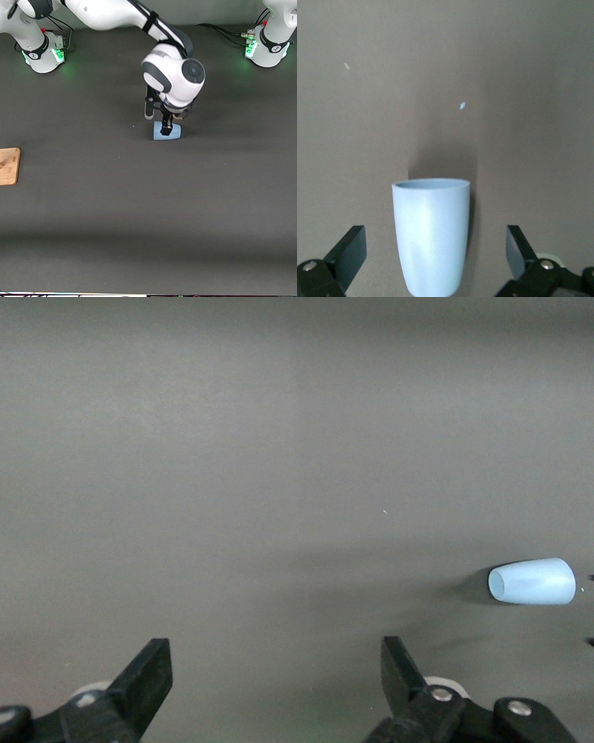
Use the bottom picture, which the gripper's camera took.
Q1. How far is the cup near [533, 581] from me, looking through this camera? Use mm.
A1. 567 mm

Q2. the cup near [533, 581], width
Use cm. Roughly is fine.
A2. 7 cm

